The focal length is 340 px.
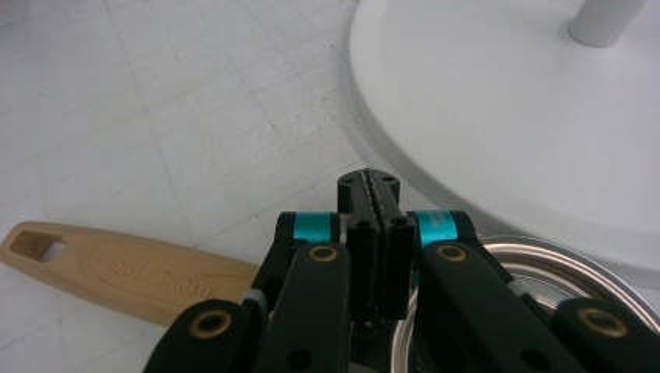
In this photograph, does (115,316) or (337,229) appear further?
(115,316)

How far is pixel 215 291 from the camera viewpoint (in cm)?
8.6

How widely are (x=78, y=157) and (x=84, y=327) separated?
7.5cm

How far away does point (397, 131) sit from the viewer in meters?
0.124

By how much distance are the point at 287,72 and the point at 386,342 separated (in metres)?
0.128

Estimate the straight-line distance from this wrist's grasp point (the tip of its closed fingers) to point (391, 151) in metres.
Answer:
0.028

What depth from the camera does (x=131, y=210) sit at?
0.130 meters

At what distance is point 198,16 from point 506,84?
16.9 cm

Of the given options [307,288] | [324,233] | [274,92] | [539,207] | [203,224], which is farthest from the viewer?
[274,92]

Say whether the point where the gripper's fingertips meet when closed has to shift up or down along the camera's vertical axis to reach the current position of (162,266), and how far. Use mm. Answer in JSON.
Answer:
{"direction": "down", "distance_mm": 17}

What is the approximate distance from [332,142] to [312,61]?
0.052 meters

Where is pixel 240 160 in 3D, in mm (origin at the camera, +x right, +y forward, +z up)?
(-36, 138, 10)

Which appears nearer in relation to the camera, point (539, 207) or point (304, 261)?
point (304, 261)

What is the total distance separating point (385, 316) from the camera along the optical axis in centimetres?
7.8

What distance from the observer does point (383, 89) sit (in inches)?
5.28

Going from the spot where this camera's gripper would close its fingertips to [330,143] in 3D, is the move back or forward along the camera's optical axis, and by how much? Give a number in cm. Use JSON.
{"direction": "forward", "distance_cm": 2.6}

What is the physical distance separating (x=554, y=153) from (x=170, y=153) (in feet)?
0.479

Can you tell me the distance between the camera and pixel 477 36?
14.7 cm

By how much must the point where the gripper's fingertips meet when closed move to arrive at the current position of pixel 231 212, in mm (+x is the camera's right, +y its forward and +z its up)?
(-45, 13, -3)

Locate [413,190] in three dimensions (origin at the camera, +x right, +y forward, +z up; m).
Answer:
(0.030, 0.124, -0.002)

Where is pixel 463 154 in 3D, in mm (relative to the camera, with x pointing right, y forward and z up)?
(46, 116, 11)

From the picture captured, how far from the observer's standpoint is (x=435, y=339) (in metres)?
0.064

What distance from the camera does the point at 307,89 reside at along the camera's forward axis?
15.5 centimetres

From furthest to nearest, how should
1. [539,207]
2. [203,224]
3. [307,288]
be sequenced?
[203,224] > [539,207] > [307,288]

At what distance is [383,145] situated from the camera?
0.130 meters

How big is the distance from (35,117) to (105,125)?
40 millimetres

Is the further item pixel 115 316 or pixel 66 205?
pixel 66 205
